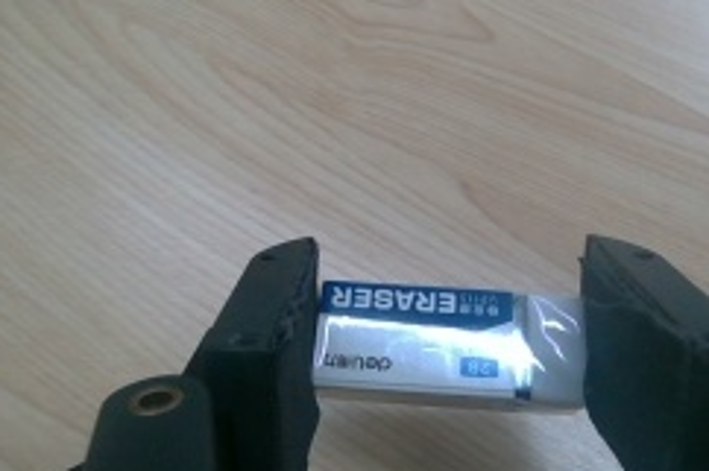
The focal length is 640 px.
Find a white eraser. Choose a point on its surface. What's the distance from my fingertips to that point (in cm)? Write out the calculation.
Where the fingertips would meet: pixel (444, 288), depth ≈ 11.2 cm
White eraser: pixel (440, 346), depth ≈ 8.7 cm
Forward = object depth − fingertip depth = 8.7 − 11.2 = -2.5 cm
Right of the fingertips ≈ -0.3 cm
Down from the fingertips ≈ 0.7 cm
Straight-line distance = √(forward² + right² + down²) = √((-2.5)² + (-0.3)² + 0.7²) = 2.6 cm
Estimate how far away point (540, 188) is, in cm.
16.6
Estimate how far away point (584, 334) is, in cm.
9.1
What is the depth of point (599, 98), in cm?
17.9
